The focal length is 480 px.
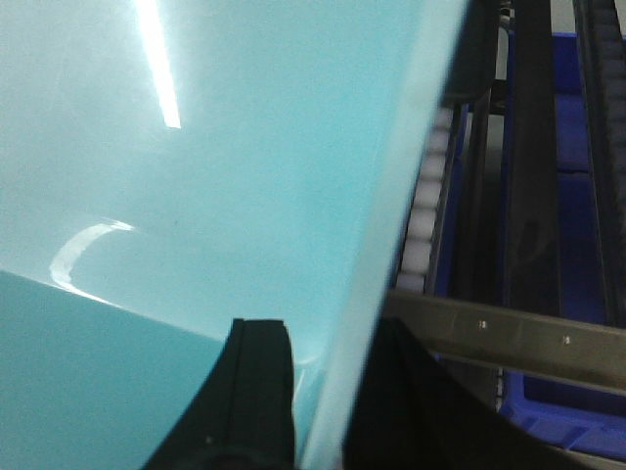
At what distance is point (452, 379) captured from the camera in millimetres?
87

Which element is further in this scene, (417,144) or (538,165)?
(538,165)

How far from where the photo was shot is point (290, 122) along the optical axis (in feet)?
0.677

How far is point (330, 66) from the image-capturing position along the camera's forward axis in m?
0.201

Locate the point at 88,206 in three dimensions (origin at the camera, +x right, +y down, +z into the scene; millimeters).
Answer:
(-99, -6, 216)

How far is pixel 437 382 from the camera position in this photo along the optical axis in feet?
0.279

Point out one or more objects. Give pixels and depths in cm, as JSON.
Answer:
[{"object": "steel rail", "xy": [509, 337], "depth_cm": 36.5}, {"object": "aqua wall", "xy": [195, 195], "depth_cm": 21.1}]

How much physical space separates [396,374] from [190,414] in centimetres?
3.7

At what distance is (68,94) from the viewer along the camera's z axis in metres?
0.211

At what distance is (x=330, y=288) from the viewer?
0.209 m

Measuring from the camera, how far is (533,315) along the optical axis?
360mm

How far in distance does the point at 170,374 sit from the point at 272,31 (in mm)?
151

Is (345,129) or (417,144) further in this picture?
(345,129)

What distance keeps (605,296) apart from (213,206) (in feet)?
1.113

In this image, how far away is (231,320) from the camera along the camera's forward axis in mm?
221

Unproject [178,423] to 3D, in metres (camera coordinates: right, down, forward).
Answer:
(-0.021, 0.032, 0.075)

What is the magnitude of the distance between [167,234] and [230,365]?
137mm

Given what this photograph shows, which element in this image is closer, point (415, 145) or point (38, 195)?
point (415, 145)
